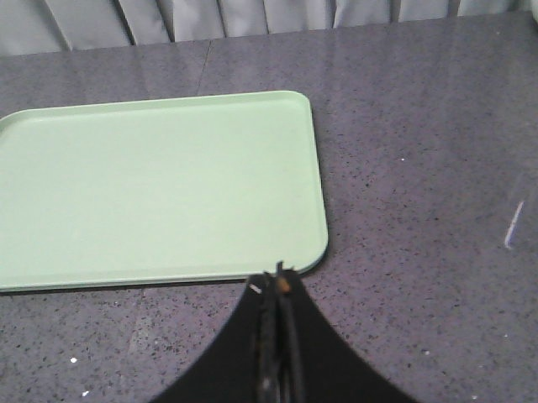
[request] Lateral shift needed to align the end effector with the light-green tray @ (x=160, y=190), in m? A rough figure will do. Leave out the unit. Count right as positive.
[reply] -0.11
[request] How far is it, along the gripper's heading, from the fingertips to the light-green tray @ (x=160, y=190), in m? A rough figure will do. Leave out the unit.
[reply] 0.27
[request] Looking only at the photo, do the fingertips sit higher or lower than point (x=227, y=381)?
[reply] higher
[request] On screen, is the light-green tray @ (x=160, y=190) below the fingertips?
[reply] no
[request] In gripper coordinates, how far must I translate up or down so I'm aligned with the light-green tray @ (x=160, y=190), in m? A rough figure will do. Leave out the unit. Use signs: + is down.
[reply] 0.07
